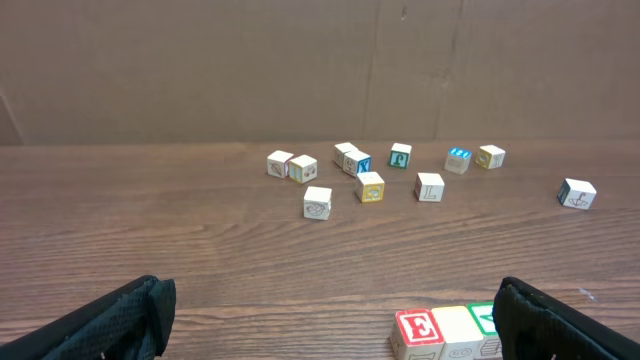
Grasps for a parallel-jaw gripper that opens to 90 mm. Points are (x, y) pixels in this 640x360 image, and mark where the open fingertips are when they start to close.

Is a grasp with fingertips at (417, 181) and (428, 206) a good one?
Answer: Yes

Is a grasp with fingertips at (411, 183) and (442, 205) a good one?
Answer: Yes

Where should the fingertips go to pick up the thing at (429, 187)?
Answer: [[407, 202], [446, 186]]

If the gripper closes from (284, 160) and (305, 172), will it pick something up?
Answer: No

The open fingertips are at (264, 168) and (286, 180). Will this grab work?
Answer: Yes

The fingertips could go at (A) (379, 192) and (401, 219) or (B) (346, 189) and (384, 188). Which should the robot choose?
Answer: B

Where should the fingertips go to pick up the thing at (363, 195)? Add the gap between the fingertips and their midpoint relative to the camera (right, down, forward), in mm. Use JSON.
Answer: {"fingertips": [[349, 194], [385, 191]], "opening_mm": 53, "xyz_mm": [66, 17, 451]}

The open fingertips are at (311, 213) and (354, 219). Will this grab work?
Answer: No

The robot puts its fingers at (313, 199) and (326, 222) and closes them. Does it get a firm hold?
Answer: Yes

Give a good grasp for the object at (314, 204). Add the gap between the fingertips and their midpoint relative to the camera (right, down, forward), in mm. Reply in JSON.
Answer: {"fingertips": [[297, 207], [338, 212]], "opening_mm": 52, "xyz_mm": [-4, 37, 412]}

